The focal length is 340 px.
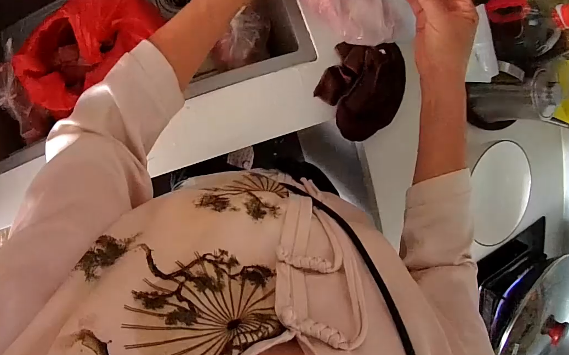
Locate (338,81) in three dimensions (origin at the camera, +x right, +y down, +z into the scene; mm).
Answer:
(90, -151, 520)

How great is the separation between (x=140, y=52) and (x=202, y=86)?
226mm

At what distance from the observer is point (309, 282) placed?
0.229 meters

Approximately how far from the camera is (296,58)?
1.702 ft

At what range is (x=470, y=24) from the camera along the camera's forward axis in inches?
10.83

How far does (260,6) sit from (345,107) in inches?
11.16

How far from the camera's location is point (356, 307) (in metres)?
0.207

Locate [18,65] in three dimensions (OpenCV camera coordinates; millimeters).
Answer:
(-491, -210, 453)

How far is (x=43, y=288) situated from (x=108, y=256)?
5.2cm

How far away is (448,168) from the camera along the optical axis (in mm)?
332

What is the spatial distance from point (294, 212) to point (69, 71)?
646 mm

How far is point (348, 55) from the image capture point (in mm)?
511

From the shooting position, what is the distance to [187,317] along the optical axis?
16.6 centimetres

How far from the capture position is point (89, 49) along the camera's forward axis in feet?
1.562

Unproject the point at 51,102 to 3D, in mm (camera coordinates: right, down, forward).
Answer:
(-405, -130, 474)

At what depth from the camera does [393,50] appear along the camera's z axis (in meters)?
0.496
